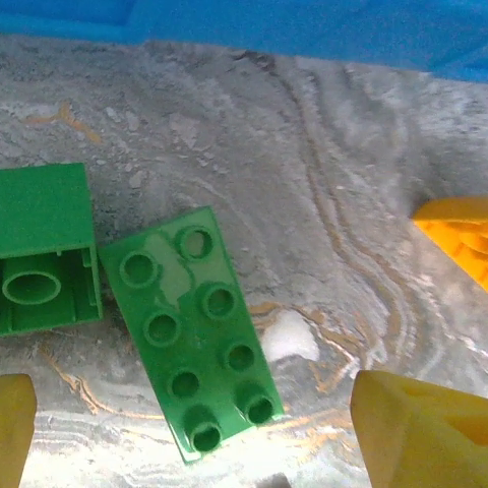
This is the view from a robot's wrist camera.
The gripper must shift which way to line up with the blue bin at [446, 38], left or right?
Right, no doubt.
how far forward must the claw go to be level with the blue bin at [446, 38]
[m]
About 0.037m along the axis.
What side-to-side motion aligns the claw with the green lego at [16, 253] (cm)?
Looks like 3.6cm left.
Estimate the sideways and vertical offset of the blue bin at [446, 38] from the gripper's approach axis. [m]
Move 0.060m right and 0.075m up.
